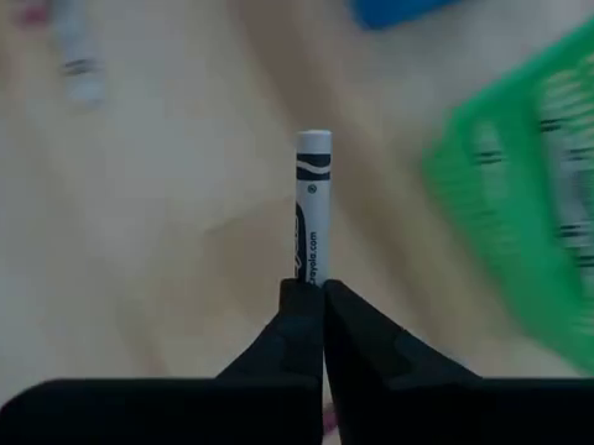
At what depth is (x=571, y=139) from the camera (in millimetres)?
231

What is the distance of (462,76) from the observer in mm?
231

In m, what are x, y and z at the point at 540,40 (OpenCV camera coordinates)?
(0.144, -0.108, 0.242)

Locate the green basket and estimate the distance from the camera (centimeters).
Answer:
(579, 235), 22.7 centimeters

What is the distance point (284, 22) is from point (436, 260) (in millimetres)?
152

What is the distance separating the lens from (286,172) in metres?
0.210

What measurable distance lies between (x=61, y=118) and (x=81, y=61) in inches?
1.18

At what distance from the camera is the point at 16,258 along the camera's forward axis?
7.25 inches

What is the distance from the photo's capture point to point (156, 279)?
0.195 metres

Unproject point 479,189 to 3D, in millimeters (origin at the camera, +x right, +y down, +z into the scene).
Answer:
(96, -17, 216)

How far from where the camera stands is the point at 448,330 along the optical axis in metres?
0.221

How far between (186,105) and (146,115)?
20 mm

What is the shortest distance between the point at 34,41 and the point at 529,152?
266 millimetres

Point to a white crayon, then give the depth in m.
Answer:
(313, 203), 0.096 m

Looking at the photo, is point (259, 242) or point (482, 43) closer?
point (259, 242)

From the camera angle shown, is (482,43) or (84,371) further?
(482,43)

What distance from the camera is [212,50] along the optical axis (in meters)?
0.206

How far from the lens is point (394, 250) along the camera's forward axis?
21.8cm
